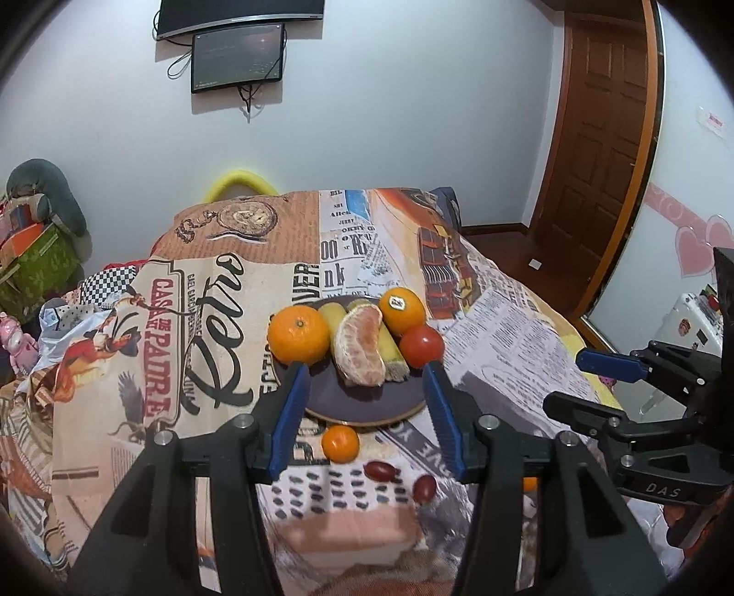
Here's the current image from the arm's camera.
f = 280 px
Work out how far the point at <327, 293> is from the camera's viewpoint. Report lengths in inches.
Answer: Close to 16.7 inches.
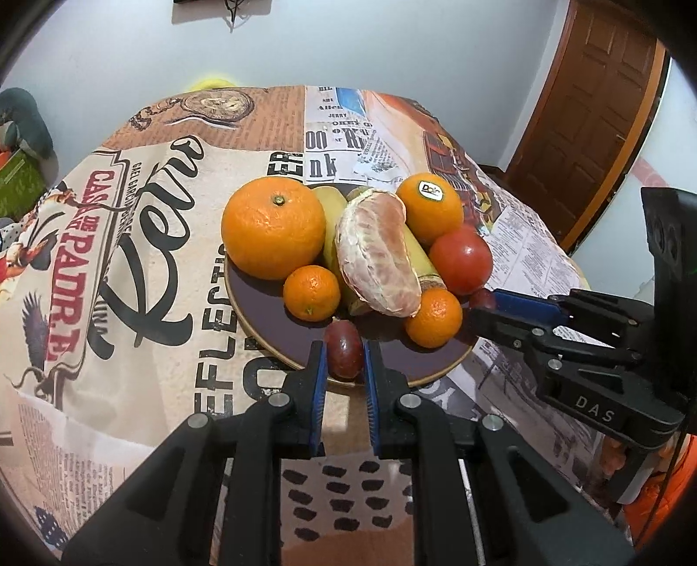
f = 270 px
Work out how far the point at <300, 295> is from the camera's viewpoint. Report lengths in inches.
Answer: Close to 5.8 inches.
